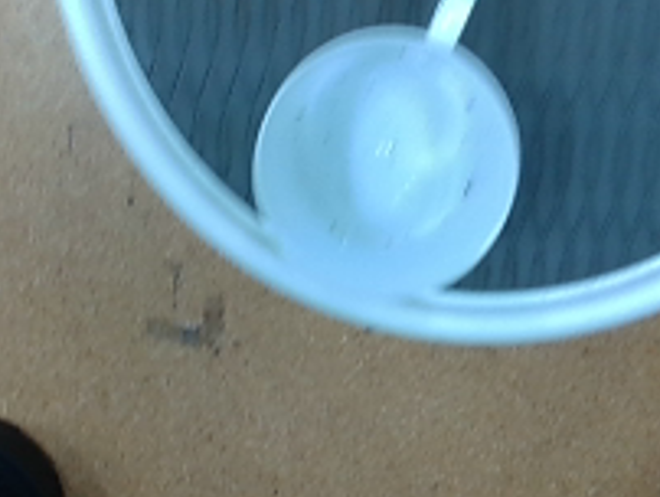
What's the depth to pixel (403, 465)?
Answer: 57.6 centimetres
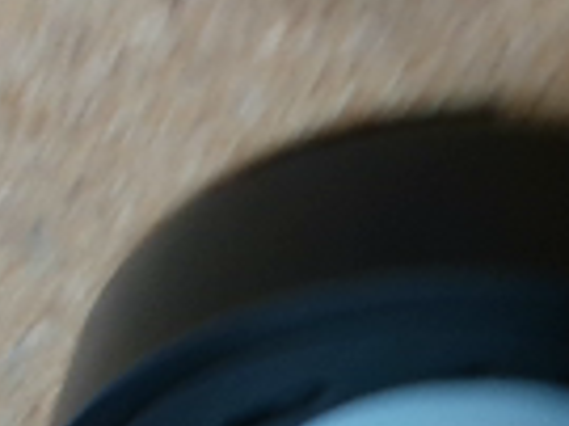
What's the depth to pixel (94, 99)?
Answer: 15.7 centimetres
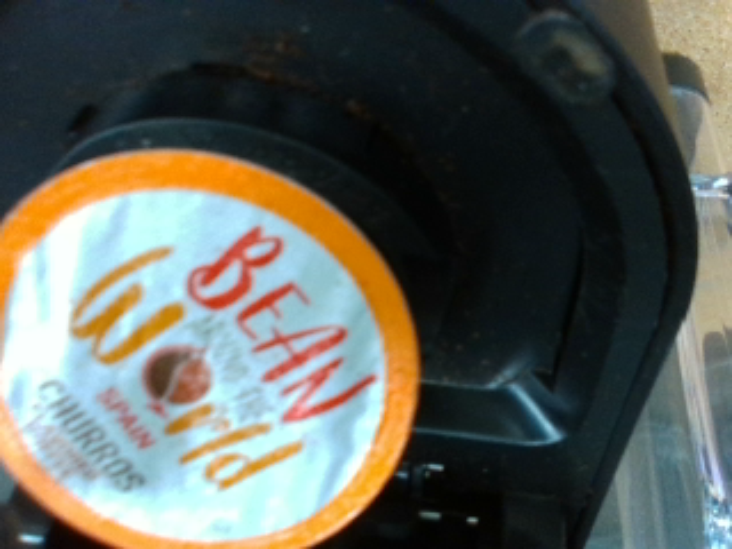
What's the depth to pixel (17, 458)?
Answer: 8.2 centimetres
